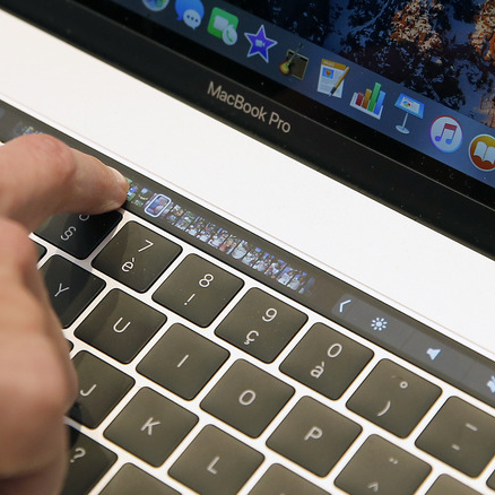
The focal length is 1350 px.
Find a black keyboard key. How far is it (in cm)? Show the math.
Pixel: (314, 436)
Edges: (269, 437), (359, 433)
Span in the image = √((359 − 269)² + (437 − 433)²) = 90 px
Physical span ≈ 2.1 cm
Depth = focal length × physical span ÷ span in the image = 1350 × 2.1 ÷ 90 = 31.5 cm
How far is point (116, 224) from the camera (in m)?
0.353
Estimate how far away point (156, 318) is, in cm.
33.9
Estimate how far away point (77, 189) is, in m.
0.337
